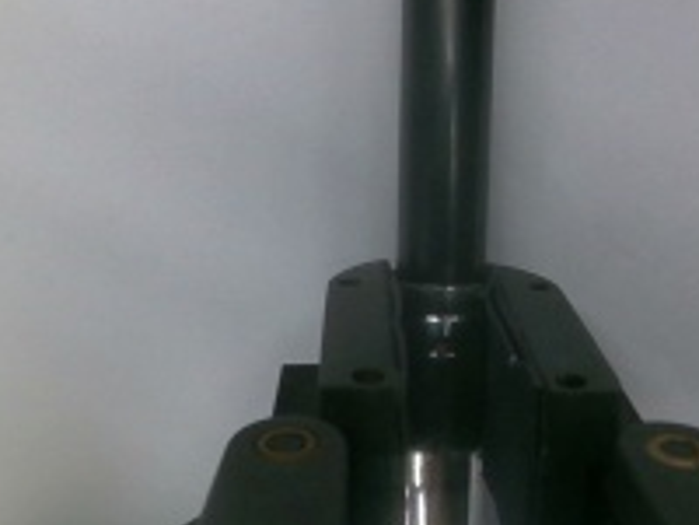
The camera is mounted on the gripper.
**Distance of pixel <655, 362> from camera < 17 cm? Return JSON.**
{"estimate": true}

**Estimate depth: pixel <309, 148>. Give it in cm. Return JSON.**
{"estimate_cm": 11}

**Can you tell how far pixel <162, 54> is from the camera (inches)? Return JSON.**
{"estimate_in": 4}

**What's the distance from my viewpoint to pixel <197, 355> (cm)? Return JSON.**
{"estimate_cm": 12}

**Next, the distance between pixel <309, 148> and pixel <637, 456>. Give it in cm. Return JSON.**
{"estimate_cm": 6}

